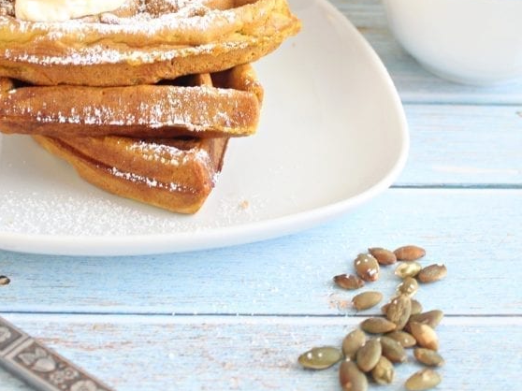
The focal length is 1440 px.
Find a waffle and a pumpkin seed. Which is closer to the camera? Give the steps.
Waffle: pixel (109, 34), depth ≈ 44.5 cm
Pumpkin seed: pixel (320, 357), depth ≈ 39.8 cm
Comparison: 39.8 < 44.5
Answer: pumpkin seed
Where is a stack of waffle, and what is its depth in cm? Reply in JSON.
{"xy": [116, 67], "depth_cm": 44.3}
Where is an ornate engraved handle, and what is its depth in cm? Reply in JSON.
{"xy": [32, 360], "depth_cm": 39.2}
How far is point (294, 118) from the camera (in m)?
0.496
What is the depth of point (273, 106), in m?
0.504
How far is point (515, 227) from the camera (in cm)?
45.0
